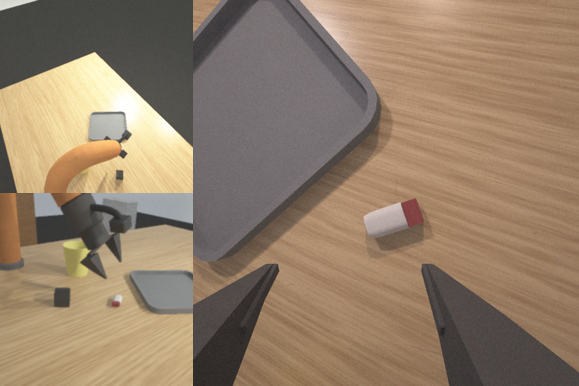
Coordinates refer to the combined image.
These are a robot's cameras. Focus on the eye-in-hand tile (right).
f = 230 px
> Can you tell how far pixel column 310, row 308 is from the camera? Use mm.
about 200 mm
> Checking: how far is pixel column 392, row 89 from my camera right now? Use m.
about 0.197 m
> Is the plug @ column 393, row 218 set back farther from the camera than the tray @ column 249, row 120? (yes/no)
no
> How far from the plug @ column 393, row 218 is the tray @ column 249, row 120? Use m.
about 0.175 m
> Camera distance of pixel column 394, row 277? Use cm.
about 18.7 cm
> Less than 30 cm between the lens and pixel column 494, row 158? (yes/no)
yes
